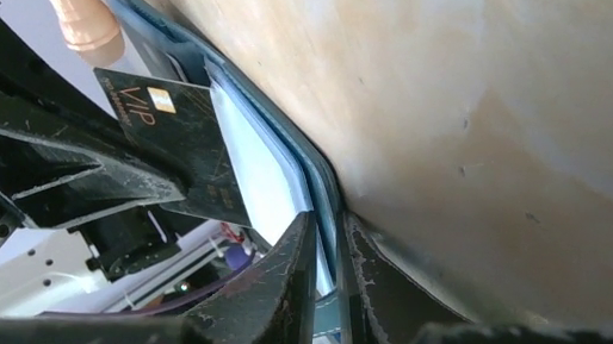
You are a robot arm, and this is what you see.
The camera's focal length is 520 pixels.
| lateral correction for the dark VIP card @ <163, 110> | Left |
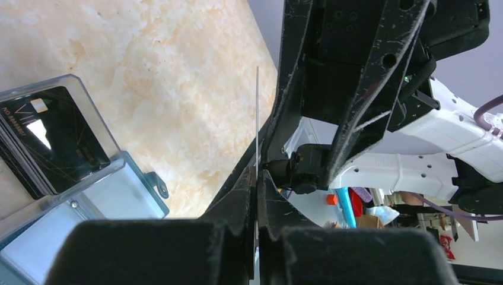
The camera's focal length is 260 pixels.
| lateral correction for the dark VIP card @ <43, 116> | Left |
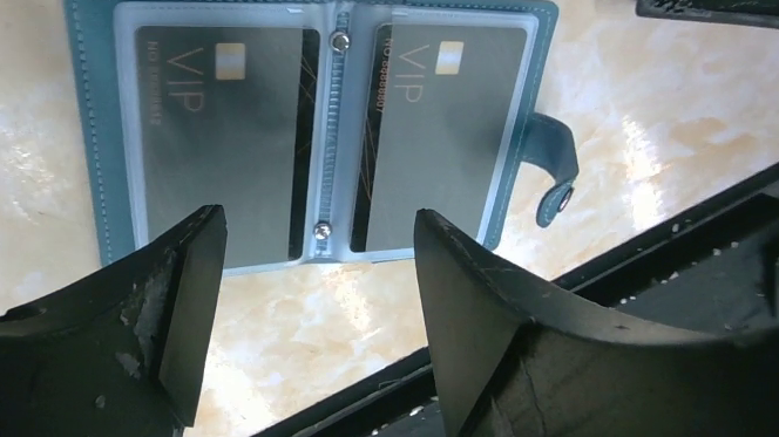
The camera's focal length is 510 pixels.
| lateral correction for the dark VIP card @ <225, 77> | Left |
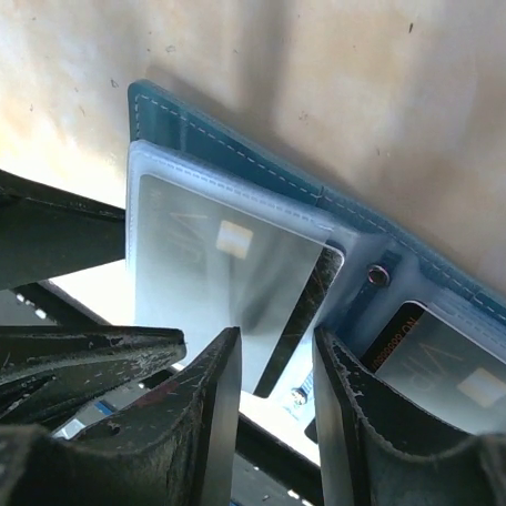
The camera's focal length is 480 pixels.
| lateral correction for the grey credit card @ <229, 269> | Left |
